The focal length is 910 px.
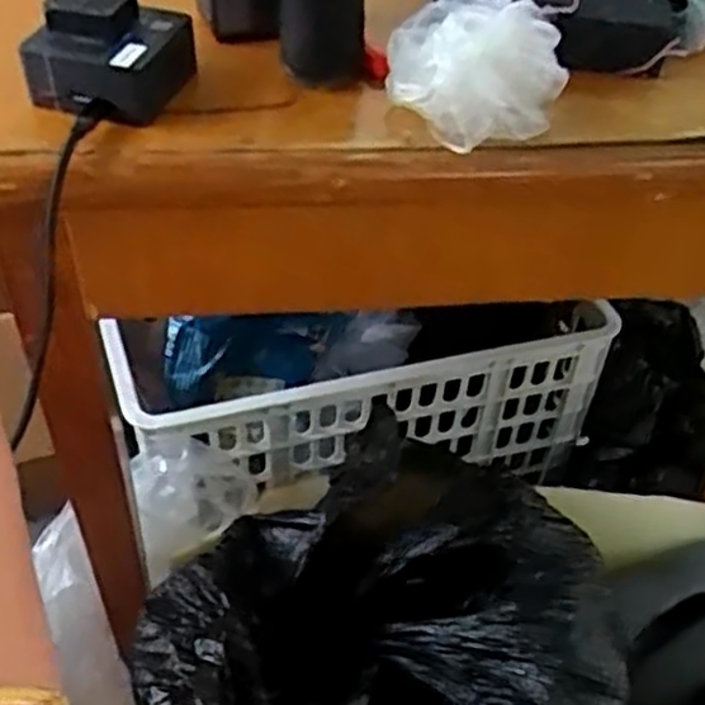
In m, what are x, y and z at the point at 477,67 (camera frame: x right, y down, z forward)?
(0.069, -0.152, 0.526)

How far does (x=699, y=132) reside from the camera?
0.57 metres

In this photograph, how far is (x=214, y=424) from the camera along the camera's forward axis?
32.33 inches

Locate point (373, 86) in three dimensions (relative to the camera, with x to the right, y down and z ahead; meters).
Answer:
(0.014, -0.159, 0.593)

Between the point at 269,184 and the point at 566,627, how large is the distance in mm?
377

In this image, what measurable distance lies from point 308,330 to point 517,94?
41.0 cm

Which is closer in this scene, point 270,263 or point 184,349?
point 270,263

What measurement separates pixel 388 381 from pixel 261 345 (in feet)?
0.44

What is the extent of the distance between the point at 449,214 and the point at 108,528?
375mm

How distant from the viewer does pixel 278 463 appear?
911 mm

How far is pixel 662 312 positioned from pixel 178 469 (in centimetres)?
61.6

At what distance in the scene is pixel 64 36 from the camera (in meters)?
0.55

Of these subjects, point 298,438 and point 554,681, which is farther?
point 298,438

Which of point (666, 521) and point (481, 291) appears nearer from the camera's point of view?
point (481, 291)

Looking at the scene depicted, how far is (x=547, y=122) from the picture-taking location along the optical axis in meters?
0.55

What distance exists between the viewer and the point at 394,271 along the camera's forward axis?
578 millimetres

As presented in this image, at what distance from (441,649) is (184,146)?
1.323ft

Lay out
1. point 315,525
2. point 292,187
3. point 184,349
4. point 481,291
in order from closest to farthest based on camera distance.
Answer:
point 292,187 < point 481,291 < point 315,525 < point 184,349

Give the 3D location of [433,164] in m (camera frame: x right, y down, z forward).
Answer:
(0.047, -0.104, 0.542)

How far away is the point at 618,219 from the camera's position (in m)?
0.58

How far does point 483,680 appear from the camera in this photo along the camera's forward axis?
657 millimetres

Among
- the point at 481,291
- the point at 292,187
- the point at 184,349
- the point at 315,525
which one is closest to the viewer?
the point at 292,187

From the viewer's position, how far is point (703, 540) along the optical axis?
82.6 cm
